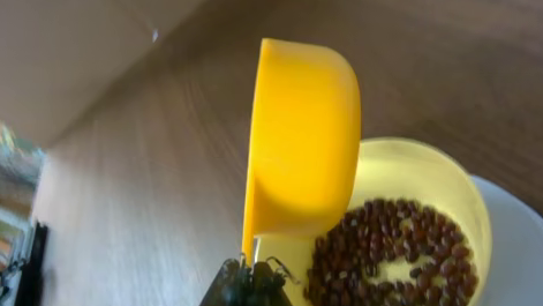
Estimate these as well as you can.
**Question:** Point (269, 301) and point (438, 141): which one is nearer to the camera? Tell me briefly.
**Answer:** Point (269, 301).

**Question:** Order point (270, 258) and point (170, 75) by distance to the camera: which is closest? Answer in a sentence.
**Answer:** Point (270, 258) is closer.

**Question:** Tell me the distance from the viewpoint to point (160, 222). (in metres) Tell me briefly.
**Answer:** About 0.433 m from the camera.

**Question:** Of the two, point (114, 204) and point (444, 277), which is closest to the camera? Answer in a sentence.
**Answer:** That would be point (444, 277).

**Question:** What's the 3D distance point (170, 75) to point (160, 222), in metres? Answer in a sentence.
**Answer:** The distance is about 0.349 m.

